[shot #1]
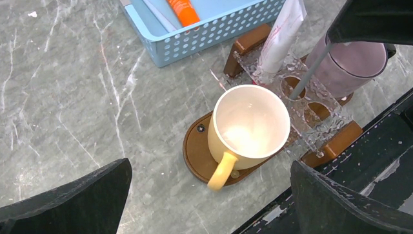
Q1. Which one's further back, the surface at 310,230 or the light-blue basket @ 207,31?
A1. The light-blue basket @ 207,31 is further.

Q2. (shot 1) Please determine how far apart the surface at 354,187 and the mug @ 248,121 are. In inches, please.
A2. Straight line: 8.0 inches.

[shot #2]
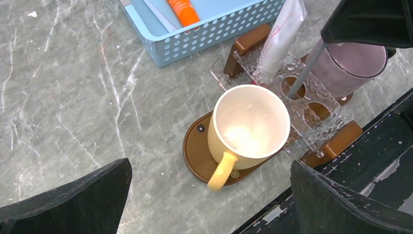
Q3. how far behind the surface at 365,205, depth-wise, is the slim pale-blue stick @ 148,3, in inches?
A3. Roughly 15.4 inches farther from the camera.

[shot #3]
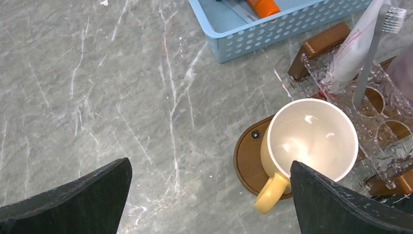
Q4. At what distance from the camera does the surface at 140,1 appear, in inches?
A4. That's 17.8 inches.

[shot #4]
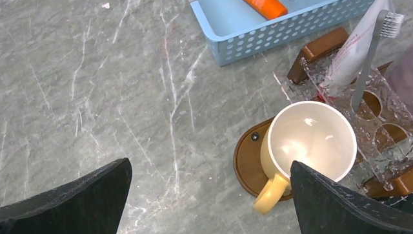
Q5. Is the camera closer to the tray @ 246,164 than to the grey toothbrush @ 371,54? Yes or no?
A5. no

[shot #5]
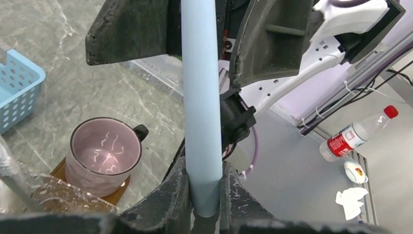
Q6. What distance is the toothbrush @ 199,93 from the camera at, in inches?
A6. Approximately 4.3 inches.

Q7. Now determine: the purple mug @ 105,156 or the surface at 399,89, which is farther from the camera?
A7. The surface at 399,89, it's more distant.

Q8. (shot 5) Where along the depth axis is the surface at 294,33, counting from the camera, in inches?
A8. The camera is 6.3 inches from the surface at 294,33.

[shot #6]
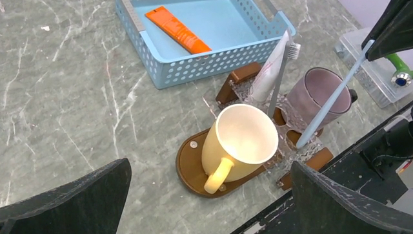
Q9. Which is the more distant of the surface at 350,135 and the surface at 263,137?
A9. The surface at 350,135.

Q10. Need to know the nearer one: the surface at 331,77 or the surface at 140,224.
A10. The surface at 140,224 is closer.

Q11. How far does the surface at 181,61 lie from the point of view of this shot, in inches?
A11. About 17.0 inches.

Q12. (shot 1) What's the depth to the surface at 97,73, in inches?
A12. I'd estimate 16.6 inches.

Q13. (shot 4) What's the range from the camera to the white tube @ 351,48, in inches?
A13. 10.5 inches or so.

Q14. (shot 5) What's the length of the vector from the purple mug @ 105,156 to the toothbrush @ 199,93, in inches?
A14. I'd say 14.7 inches.

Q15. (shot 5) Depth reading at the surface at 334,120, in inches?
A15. 32.4 inches from the camera.

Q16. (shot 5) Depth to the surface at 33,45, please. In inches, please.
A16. It's about 21.8 inches away.

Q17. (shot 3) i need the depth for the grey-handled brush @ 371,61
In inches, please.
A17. That's 9.7 inches.

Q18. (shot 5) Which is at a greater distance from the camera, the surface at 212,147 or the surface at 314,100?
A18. The surface at 314,100, it's more distant.

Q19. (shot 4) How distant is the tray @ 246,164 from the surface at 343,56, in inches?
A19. About 6.4 inches, straight-line.

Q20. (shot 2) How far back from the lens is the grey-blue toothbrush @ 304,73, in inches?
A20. It's roughly 13.1 inches from the lens.

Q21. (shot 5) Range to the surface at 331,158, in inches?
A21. It's roughly 31.1 inches from the lens.

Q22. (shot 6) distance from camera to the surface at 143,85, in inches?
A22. Around 18.9 inches.

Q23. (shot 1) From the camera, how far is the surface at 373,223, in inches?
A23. About 2.6 inches from the camera.

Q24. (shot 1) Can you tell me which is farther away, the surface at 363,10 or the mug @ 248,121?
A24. The mug @ 248,121, I'd say.

